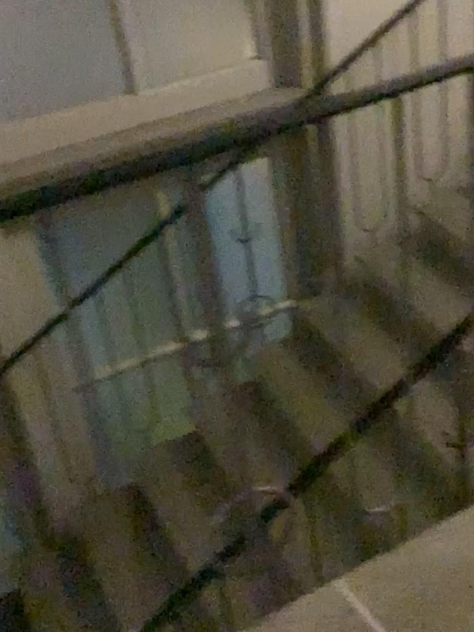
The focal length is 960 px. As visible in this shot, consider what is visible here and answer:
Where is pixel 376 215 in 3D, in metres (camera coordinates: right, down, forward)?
(0.67, -0.48, 4.55)

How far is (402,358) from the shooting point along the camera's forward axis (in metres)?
3.87

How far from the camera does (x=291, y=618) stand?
1.75 metres

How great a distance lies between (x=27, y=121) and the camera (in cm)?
399

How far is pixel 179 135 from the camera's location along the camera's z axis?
4.05 m

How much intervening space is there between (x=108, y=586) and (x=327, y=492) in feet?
5.06

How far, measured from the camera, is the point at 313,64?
423 cm

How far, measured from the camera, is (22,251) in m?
4.21

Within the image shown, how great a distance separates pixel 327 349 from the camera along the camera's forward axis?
163 inches

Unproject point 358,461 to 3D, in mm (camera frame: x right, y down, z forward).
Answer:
(344, 413, 2708)

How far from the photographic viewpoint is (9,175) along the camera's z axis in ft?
13.0

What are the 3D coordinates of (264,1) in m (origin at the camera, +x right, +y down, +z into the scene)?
(0.12, -1.39, 4.17)

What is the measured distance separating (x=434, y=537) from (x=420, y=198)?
8.98 feet

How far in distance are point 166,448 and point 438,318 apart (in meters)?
1.34

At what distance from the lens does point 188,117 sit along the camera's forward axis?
427cm
